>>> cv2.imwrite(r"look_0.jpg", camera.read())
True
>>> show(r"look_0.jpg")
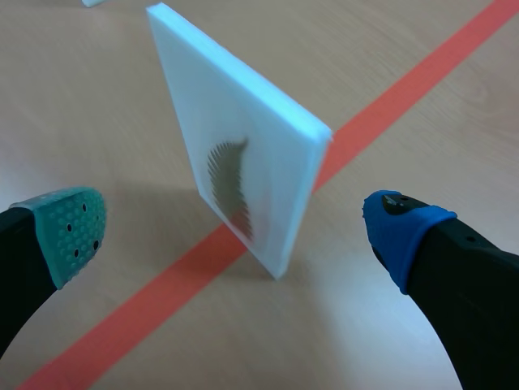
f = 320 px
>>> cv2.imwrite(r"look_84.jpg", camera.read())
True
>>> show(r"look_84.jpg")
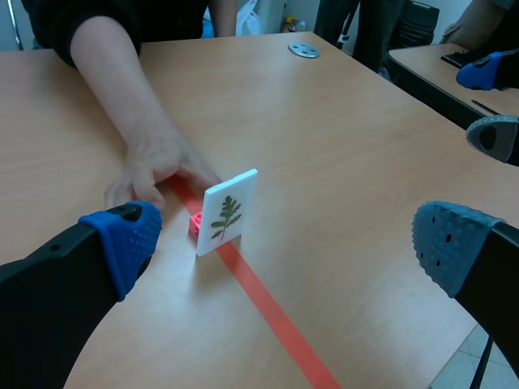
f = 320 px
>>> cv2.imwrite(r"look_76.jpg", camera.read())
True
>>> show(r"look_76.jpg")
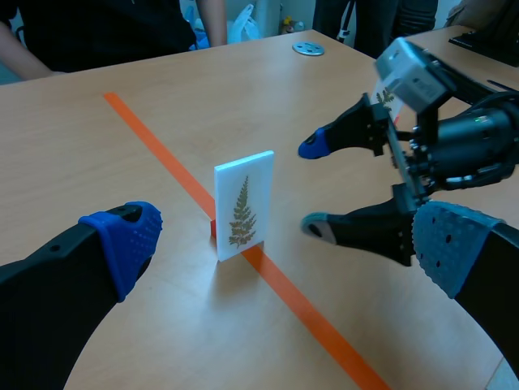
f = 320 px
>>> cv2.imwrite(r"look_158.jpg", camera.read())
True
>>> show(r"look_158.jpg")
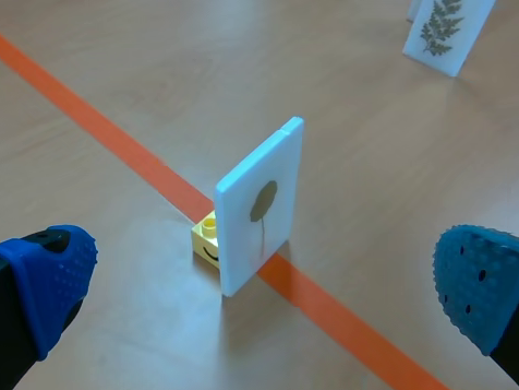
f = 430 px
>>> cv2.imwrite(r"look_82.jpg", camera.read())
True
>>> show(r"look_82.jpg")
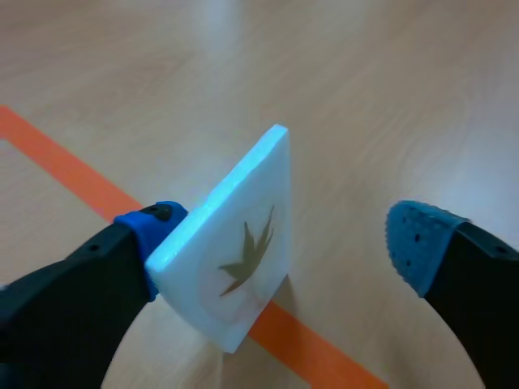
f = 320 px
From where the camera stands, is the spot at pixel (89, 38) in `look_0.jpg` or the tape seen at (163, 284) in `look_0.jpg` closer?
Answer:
That would be the tape seen at (163, 284) in `look_0.jpg`.
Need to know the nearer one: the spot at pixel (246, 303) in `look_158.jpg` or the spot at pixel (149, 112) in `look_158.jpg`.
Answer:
The spot at pixel (246, 303) in `look_158.jpg`, by the look of it.
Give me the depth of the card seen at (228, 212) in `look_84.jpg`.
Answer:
It's 11.8 inches away.
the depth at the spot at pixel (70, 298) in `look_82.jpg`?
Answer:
The depth is 2.8 inches.
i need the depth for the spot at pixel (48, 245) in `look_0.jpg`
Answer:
3.4 inches or so.
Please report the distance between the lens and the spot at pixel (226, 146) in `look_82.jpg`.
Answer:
Maybe 8.4 inches.
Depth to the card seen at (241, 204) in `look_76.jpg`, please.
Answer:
Maybe 11.2 inches.
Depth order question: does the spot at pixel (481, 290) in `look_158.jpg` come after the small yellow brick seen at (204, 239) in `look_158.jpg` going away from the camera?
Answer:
no
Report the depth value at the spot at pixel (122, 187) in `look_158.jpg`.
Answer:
10.3 inches from the camera.
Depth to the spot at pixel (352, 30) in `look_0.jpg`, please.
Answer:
That's 10.0 inches.
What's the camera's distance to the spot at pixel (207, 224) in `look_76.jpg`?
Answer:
Close to 13.3 inches.
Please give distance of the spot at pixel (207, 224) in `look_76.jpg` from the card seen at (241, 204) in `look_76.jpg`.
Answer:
Roughly 2.8 inches.
